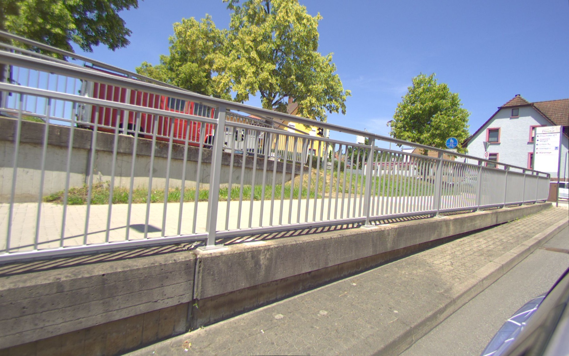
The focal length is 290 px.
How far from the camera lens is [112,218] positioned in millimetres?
4064

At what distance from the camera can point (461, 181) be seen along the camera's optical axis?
652 cm

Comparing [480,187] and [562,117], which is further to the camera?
[562,117]

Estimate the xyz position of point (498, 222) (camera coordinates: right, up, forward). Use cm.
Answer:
(581, -124, 787)

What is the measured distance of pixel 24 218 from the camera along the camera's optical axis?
3.71m

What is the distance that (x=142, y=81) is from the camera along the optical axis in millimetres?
2188

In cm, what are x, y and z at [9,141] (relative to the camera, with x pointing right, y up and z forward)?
(-435, 52, 472)

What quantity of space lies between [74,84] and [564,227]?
1275cm

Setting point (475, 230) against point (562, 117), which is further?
point (562, 117)

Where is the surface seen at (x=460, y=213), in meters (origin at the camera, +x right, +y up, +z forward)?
(3.77, -0.79, 6.18)

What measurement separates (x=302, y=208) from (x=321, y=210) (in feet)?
1.28

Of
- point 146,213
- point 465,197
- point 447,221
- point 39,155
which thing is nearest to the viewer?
point 146,213

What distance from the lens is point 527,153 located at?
104ft

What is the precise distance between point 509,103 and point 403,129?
20.0 m

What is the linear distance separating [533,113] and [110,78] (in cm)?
4109

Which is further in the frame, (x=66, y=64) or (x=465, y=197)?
(x=465, y=197)

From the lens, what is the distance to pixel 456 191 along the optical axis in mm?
6354

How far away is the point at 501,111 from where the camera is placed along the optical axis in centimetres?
3353

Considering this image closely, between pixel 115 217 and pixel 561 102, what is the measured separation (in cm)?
4485

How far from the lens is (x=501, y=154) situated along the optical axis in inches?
1310

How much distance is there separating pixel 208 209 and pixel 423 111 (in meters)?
20.8

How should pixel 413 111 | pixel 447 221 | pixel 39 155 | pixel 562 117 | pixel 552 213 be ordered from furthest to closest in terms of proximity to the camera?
pixel 562 117 → pixel 413 111 → pixel 552 213 → pixel 447 221 → pixel 39 155

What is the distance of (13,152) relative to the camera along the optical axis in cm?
476
